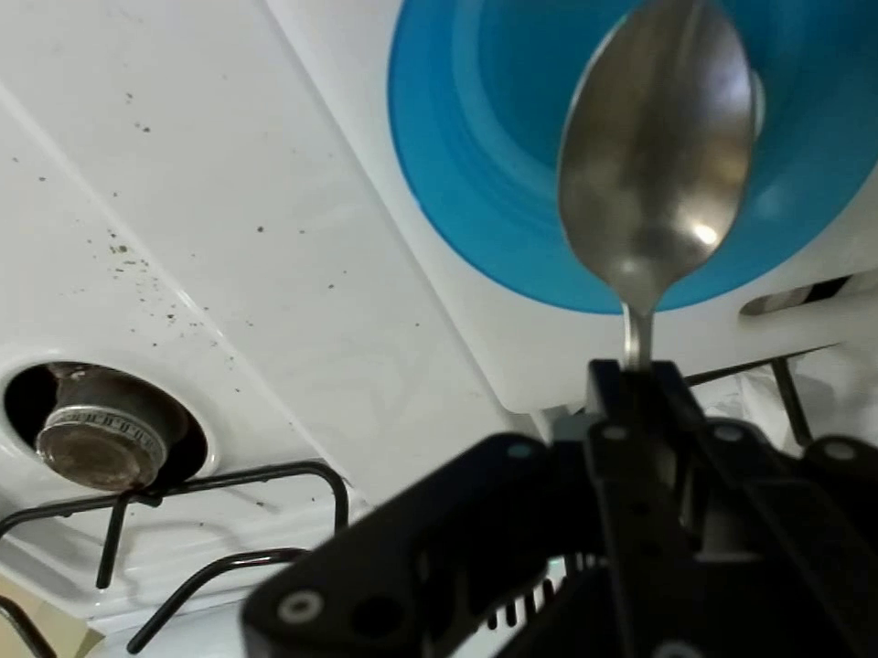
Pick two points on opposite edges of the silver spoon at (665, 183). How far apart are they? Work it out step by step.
Actual span ≈ 4.2 cm
Endpoints: (559, 157), (739, 202)
Apparent span = sqrt((739 - 559)^2 + (202 - 157)^2) = 186 px
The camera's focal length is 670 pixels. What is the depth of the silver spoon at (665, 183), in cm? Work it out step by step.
Depth = focal length * actual span / apparent span = 670 * 4.2 / 186 = 15.1 cm
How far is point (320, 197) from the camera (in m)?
0.24
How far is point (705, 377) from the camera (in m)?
0.32
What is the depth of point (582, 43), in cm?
19.6
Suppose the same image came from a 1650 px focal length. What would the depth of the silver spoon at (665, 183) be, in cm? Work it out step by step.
Depth = focal length * actual span / apparent span = 1650 * 4.2 / 186 = 37.3 cm
